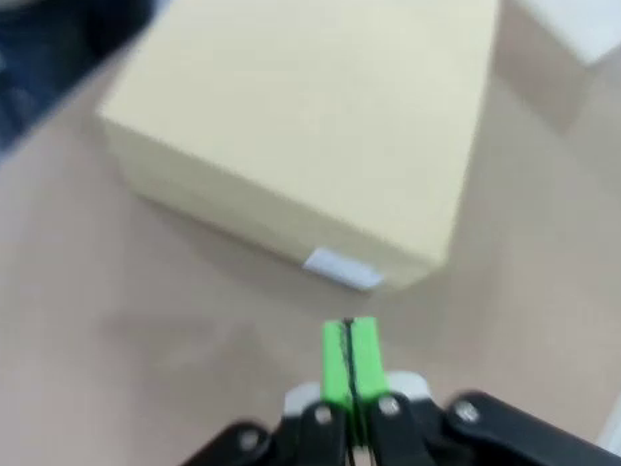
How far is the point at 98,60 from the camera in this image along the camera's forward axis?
0.720m

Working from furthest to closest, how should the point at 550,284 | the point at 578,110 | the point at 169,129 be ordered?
the point at 578,110
the point at 550,284
the point at 169,129

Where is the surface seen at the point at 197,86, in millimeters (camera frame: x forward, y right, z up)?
(264, -64, 84)

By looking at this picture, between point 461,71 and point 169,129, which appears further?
point 461,71

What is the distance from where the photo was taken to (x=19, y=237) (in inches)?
13.14

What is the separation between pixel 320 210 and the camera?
0.873 feet

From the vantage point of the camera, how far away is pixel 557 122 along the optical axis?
502mm

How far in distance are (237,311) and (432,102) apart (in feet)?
0.680

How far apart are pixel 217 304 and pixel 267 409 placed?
0.088m

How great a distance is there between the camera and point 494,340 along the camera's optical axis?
0.409 m

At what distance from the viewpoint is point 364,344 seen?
137 mm

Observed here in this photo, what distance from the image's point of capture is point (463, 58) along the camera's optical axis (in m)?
0.330

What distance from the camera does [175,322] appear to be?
35.0cm

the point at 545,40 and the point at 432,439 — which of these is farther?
the point at 545,40

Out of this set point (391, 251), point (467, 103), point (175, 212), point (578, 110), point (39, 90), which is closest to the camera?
point (391, 251)

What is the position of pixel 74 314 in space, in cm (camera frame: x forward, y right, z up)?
(33.2, -17.6, -6.1)

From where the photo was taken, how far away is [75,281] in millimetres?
338

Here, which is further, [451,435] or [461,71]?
[461,71]

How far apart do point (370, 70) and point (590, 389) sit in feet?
1.260

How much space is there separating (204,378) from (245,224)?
0.391 feet

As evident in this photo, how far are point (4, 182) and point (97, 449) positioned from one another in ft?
0.736

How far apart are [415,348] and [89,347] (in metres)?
0.259

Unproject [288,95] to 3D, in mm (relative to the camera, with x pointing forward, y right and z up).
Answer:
(279, -12, 81)
